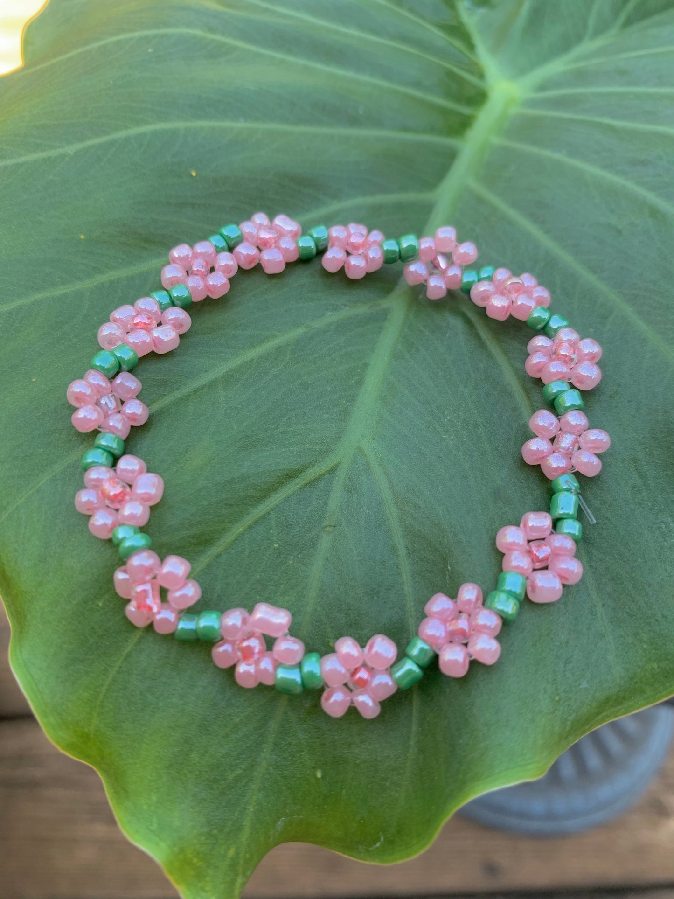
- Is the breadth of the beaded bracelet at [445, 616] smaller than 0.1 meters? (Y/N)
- Y
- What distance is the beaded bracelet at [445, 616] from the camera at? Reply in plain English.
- The range from the camera to the beaded bracelet at [445, 616] is 12.8 centimeters.
